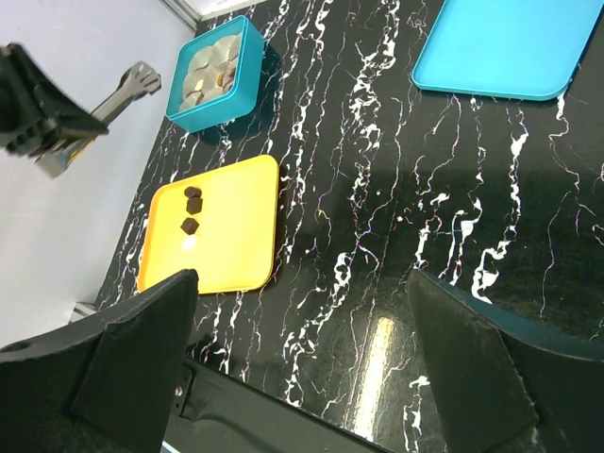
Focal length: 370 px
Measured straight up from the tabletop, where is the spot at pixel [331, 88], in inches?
approximately 0.0 inches

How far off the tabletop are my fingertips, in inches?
approximately 12.0 inches

